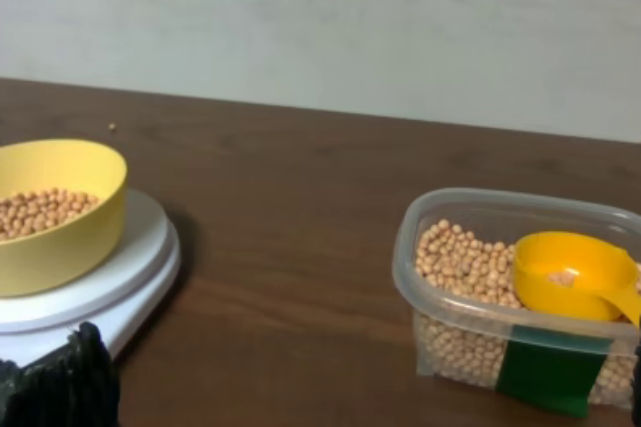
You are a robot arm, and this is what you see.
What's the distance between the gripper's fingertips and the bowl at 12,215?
approximately 32.9cm

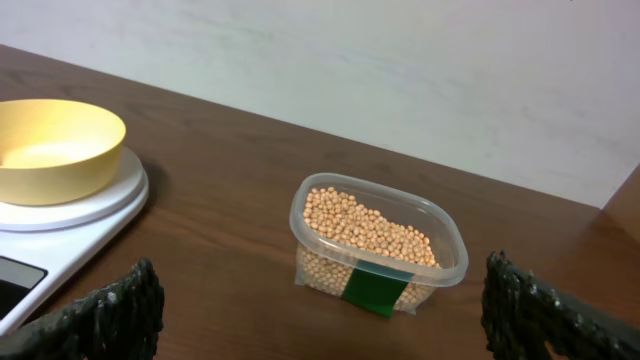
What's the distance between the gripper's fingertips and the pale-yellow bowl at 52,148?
approximately 33.6cm

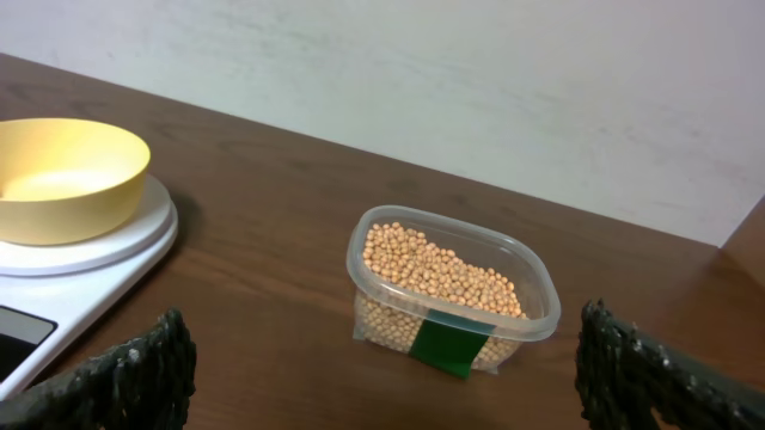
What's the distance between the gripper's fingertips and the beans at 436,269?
approximately 22.6cm

